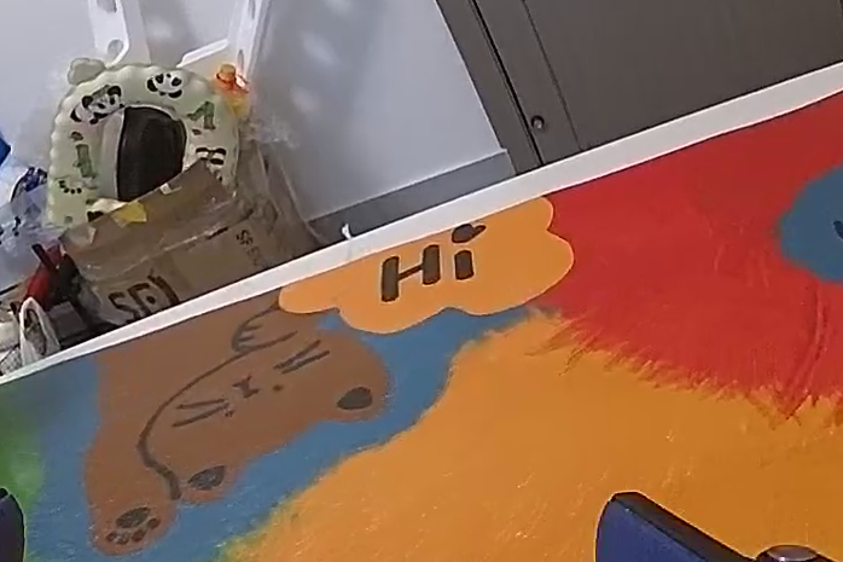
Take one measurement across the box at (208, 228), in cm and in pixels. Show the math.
Real size ≈ 46.6 cm
Edges: (85, 287), (289, 190)
Apparent size = √((289 − 85)² + (287 − 190)²) = 226 px
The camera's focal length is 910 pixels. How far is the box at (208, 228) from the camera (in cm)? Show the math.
Distance from the camera = focal length × real size / apparent size = 910 × 46.6 / 226 = 187.6 cm
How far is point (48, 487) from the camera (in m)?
0.439
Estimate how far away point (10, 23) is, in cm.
189.6
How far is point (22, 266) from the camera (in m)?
2.195
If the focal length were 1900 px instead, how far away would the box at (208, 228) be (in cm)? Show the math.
Distance from the camera = focal length × real size / apparent size = 1900 × 46.6 / 226 = 391.8 cm
